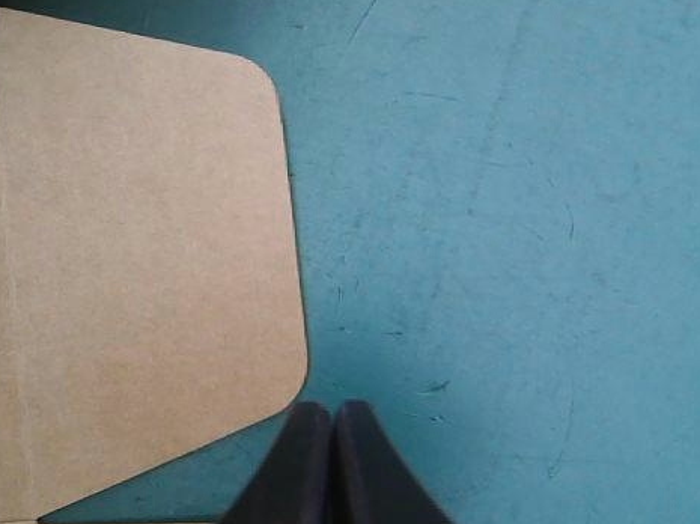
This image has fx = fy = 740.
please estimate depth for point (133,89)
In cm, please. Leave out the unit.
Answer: 26.3
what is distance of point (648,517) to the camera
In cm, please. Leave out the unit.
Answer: 25.3
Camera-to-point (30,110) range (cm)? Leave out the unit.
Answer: 25.9
